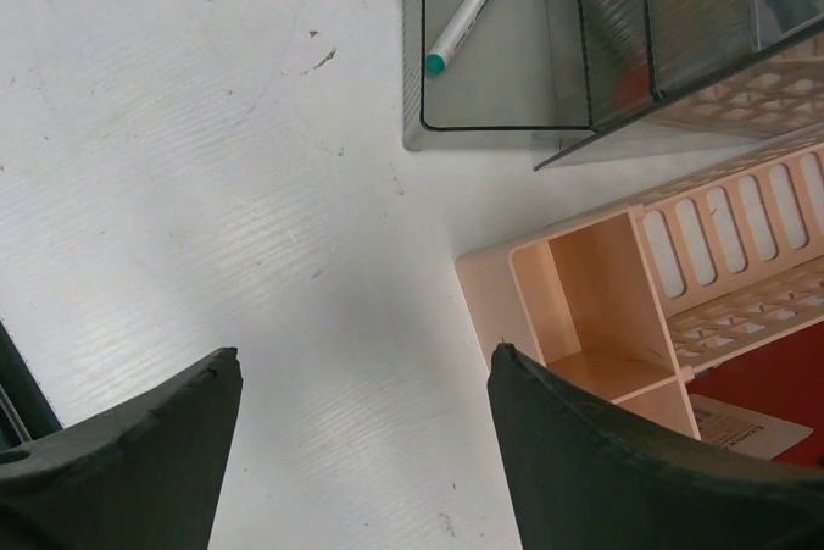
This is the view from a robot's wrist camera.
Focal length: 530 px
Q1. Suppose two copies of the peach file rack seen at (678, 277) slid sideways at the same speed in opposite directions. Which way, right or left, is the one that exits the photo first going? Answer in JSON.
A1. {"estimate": "right"}

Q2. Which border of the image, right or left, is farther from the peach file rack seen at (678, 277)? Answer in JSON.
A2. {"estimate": "left"}

